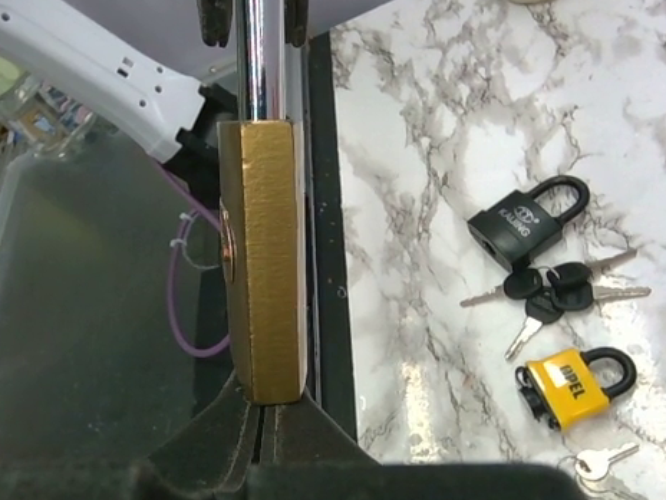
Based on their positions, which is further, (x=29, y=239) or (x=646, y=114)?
(x=29, y=239)

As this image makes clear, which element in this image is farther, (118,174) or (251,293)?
(118,174)

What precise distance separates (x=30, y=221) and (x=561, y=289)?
71.8 cm

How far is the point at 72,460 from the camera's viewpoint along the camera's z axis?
0.54 metres

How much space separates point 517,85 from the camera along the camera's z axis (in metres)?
0.54

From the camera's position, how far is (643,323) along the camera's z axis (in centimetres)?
39.4

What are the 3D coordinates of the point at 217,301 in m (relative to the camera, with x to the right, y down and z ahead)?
(-0.118, 0.052, 0.565)

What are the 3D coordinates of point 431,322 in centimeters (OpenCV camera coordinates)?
(7.9, 5.9, 45.9)

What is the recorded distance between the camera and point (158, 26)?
73.5 cm

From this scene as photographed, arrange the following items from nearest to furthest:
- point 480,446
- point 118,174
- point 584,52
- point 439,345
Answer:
point 480,446 < point 439,345 < point 584,52 < point 118,174

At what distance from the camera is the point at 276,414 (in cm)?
9.8

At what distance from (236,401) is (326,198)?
1.572 feet

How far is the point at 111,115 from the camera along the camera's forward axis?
46.1 centimetres

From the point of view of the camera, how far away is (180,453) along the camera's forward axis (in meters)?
0.08

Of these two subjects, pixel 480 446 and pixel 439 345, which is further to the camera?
pixel 439 345

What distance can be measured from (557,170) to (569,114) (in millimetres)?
58

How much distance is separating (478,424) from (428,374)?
54 millimetres

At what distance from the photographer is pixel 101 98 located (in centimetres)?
44.6

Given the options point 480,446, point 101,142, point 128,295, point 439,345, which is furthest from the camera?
point 101,142

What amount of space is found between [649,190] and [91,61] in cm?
43.6

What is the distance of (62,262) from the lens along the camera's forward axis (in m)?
0.71

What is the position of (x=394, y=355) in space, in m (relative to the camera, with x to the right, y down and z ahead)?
(0.049, 0.086, 0.459)

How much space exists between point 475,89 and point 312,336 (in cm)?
28.5
